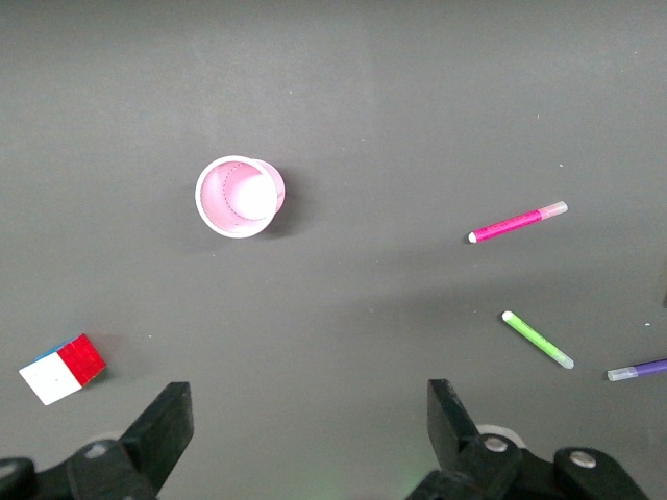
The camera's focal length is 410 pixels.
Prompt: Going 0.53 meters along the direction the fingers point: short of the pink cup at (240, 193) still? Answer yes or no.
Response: no

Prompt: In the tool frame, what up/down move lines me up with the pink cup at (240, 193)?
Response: 0.110 meters up

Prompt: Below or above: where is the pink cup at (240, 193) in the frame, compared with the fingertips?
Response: above

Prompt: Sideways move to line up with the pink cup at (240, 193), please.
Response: 0.118 meters to the left

